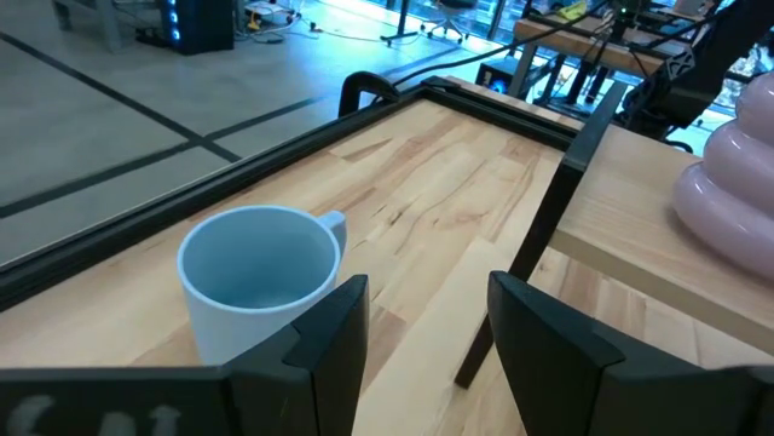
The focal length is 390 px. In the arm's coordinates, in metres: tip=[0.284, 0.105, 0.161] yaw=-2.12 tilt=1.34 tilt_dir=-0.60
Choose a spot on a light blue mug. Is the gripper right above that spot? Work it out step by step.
Light blue mug: at (261, 285)
Going straight down, the gripper lands: below the picture
Gap right in the picture: about -0.077 m
Gap up in the picture: about 0.128 m
Picture right, in the arm's axes = (cos(yaw), sin(yaw)) = (cos(-2.12), sin(-2.12)) = (-0.522, -0.853)
Picture up, in the arm's axes = (-sin(yaw), cos(yaw)) = (0.853, -0.522)
Move = gap right * picture right + gap up * picture up = -0.077 * (-0.522, -0.853) + 0.128 * (0.853, -0.522) = (0.149, -0.001) m
Goal = tip + move = (0.284, 0.105) + (0.149, -0.001) = (0.433, 0.104) m
Length of the move = sqrt(0.149^2 + (-0.001)^2) = 0.149 m
Lined up (within 0.02 m)? 0.149 >= 0.02, so no
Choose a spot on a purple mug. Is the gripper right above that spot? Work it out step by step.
Purple mug: at (738, 182)
Going straight down, the gripper lands: below the picture
Gap right in the picture: about 0.146 m
Gap up in the picture: about 0.077 m
Picture right, in the arm's axes = (cos(yaw), sin(yaw)) = (cos(-2.12), sin(-2.12)) = (-0.522, -0.853)
Picture up, in the arm's axes = (-sin(yaw), cos(yaw)) = (0.853, -0.522)
Move = gap right * picture right + gap up * picture up = 0.146 * (-0.522, -0.853) + 0.077 * (0.853, -0.522) = (-0.011, -0.165) m
Goal = tip + move = (0.284, 0.105) + (-0.011, -0.165) = (0.273, -0.060) m
Length of the move = sqrt((-0.011)^2 + (-0.165)^2) = 0.165 m
Lined up (within 0.02 m)? 0.165 >= 0.02, so no
